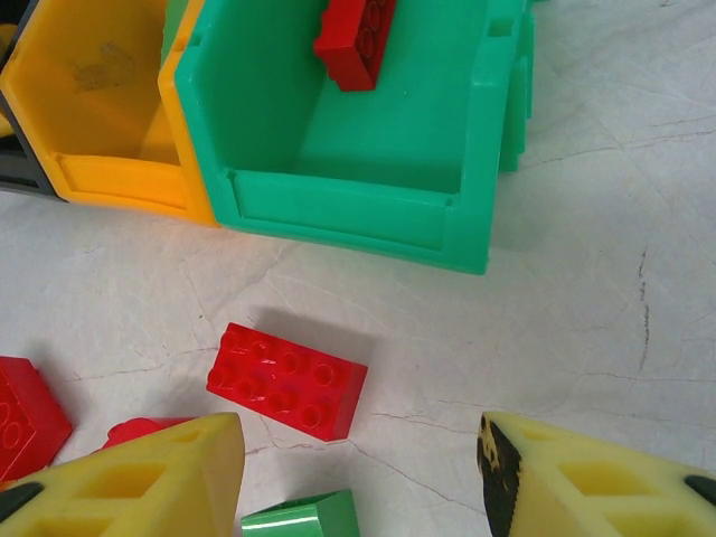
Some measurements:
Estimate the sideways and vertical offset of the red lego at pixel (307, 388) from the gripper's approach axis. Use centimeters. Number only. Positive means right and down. -2.0, 4.8
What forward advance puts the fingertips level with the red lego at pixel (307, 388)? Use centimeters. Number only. 6.9
